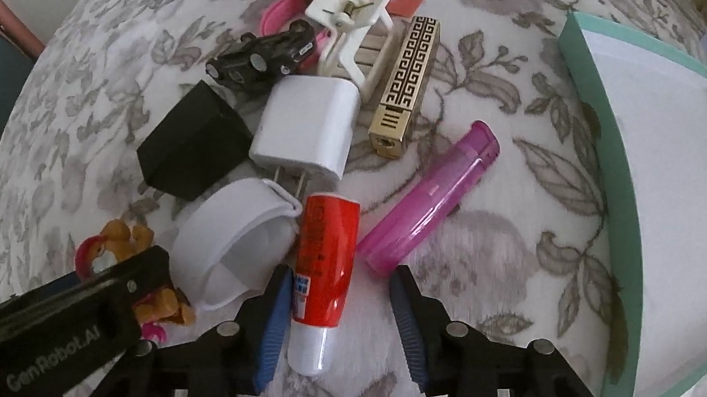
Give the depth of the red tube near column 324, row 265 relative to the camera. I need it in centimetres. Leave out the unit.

10.8

